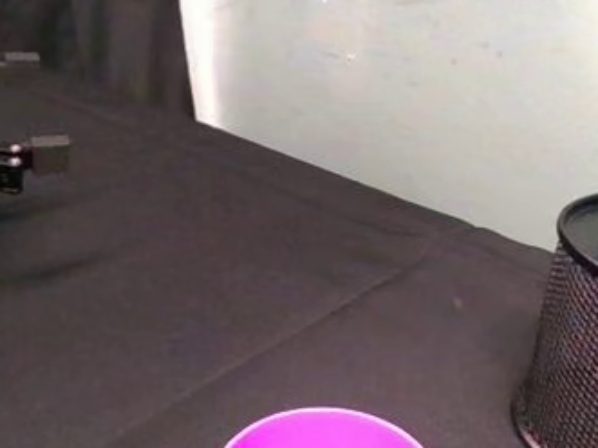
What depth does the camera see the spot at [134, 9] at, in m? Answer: 0.975 meters
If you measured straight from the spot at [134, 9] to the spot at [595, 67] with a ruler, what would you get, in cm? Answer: 59.3 centimeters
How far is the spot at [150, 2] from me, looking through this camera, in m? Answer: 0.972 meters
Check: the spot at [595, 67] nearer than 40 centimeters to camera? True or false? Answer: false
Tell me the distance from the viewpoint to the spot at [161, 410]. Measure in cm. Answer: 31.8 centimeters
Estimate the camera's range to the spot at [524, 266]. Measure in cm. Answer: 44.3 centimeters
